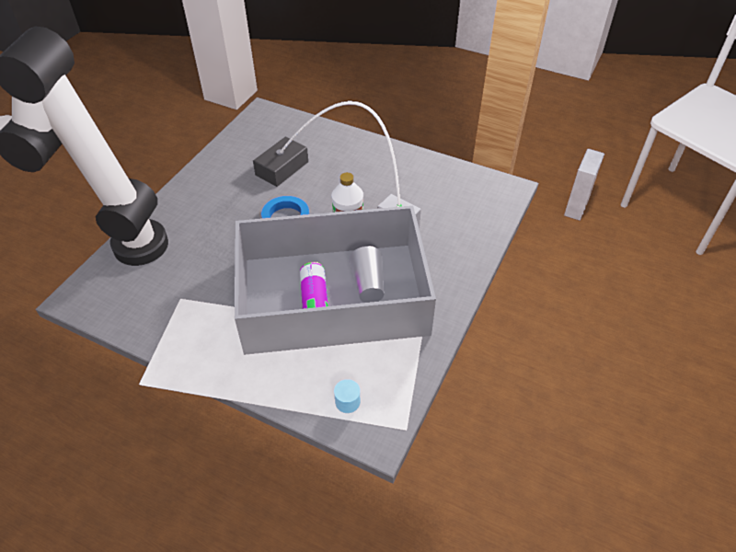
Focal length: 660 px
Does the spot at (685,425) appear deeper in the image than the can at pixel (313,285)? True or false?
Answer: true
Does the spot at (261,281) appear deeper in the image than the spot at (484,516)? True or false?
Answer: false
Does the spot at (448,414) appear deeper in the image than the cylinder at pixel (347,396)? True or false?
Answer: true
